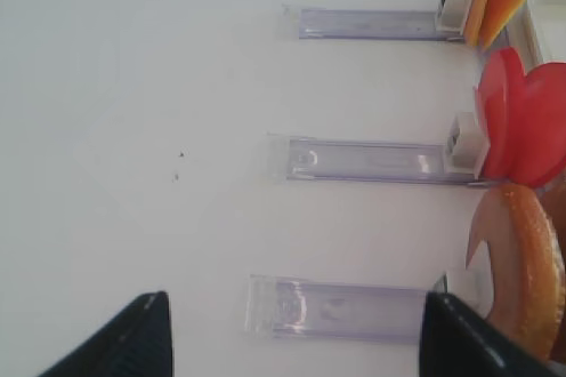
### Relative to the gripper, how far over to the left or right is the bun halves? (Unit: cm) Count right as positive.
9.9

### Depth of the bun halves from the viewer? (Unit: cm)
24.4

